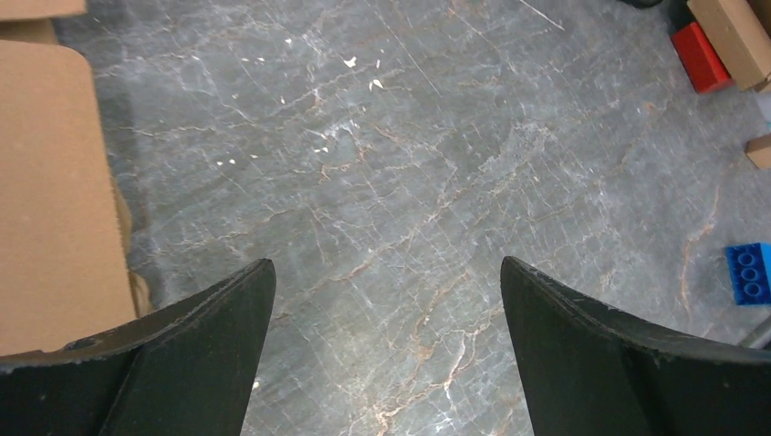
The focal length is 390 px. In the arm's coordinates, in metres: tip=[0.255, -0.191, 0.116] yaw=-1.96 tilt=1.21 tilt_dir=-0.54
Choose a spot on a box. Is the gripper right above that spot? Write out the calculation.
Box: at (65, 291)
Where the gripper would land: (323, 296)
Offset right in the picture ≈ -0.119 m
Offset up in the picture ≈ -0.007 m
Picture right, in the arm's axes = (cos(yaw), sin(yaw)) = (cos(-1.96), sin(-1.96)) = (-0.379, -0.925)
Picture up, in the arm's axes = (-sin(yaw), cos(yaw)) = (0.925, -0.379)
Move = offset right × picture right + offset up × picture up = -0.119 × (-0.379, -0.925) + (-0.007) × (0.925, -0.379) = (0.039, 0.113) m
New position = tip + move = (0.255, -0.191) + (0.039, 0.113) = (0.294, -0.078) m
Length of the move = √(0.039² + 0.113²) = 0.120 m
Lined up (within 0.02 m)? 0.120 ≥ 0.02, so no
